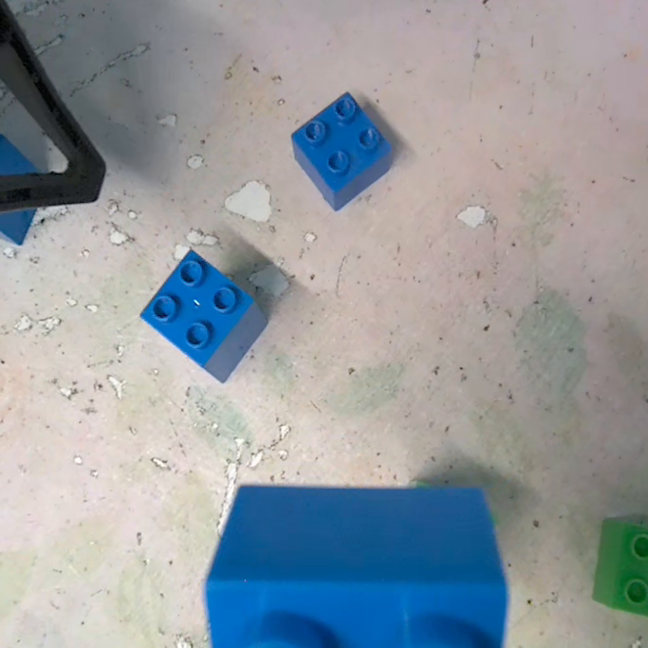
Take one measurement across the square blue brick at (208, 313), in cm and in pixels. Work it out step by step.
True size ~ 3.1 cm
Edges: (180, 349), (233, 282)
Apparent size = sqrt((233 - 180)**2 + (349 - 282)**2) = 85 px
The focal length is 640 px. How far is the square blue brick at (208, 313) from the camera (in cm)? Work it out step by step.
Depth = focal length * true size / apparent size = 640 * 3.1 / 85 = 23.3 cm
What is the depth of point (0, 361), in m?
0.284
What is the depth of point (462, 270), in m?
0.288
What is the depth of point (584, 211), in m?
0.292
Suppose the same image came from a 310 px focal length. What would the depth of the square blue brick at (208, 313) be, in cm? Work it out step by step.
Depth = focal length * true size / apparent size = 310 * 3.1 / 85 = 11.3 cm
